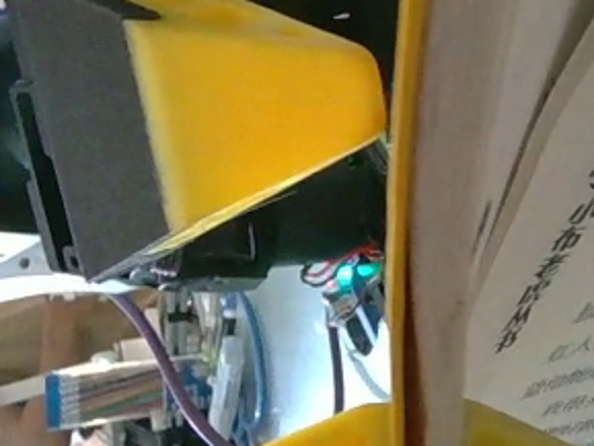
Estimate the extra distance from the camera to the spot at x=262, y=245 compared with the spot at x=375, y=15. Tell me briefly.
The gap is 0.221 meters.
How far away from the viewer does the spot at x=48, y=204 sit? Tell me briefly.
0.176 meters.
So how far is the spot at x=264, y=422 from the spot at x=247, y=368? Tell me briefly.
I'd say 0.057 meters.
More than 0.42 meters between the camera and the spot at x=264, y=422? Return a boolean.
true
